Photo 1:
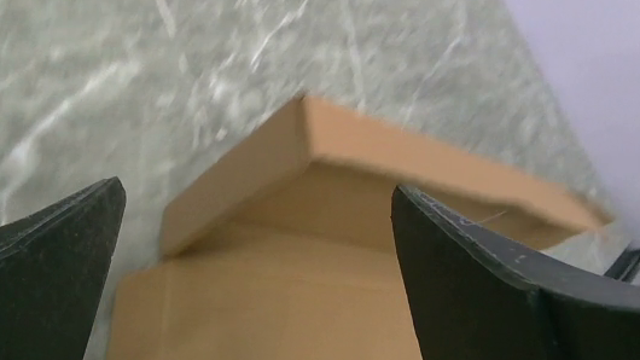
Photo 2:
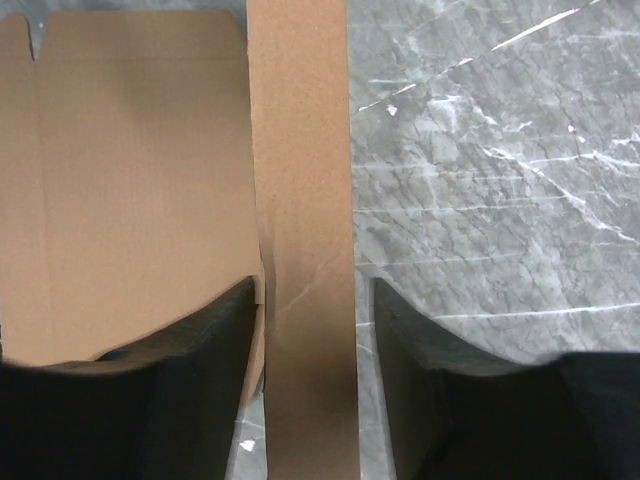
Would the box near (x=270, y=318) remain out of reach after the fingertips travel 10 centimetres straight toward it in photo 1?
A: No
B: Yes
B

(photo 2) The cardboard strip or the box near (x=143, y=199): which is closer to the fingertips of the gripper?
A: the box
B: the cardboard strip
B

